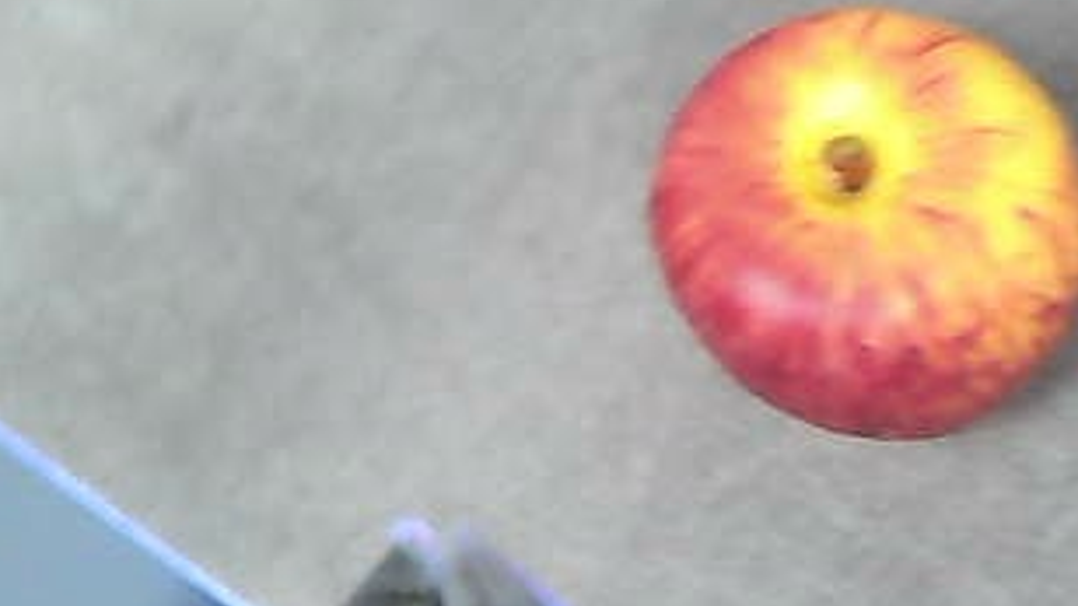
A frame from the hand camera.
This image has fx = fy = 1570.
**I'm curious how wide the apple is. (in m) Format: JSON**
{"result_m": 0.072}

